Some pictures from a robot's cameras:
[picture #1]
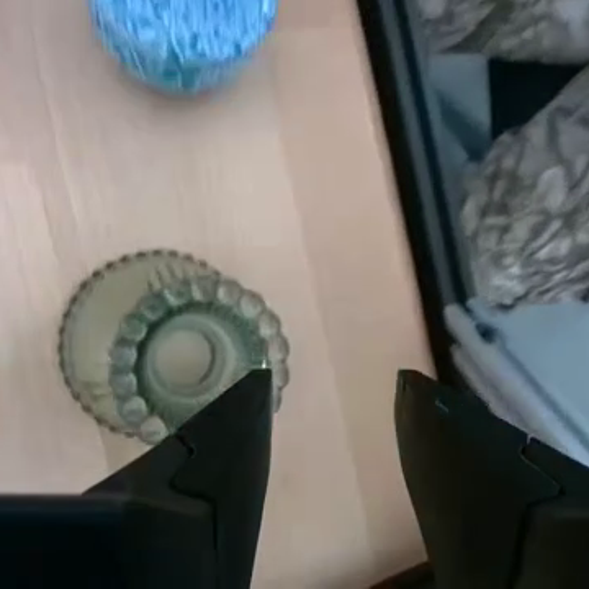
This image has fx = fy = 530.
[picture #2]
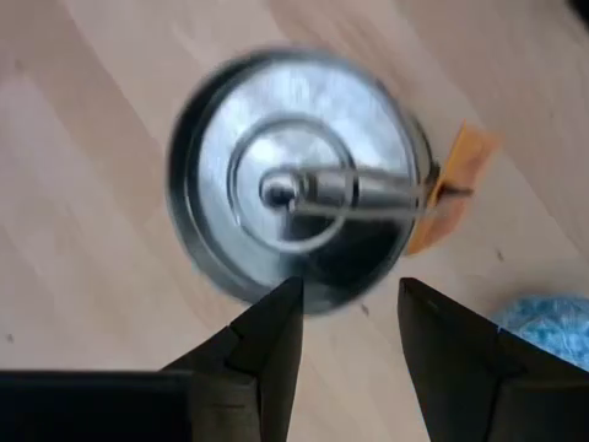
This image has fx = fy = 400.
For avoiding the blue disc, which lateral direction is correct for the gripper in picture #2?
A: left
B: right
A
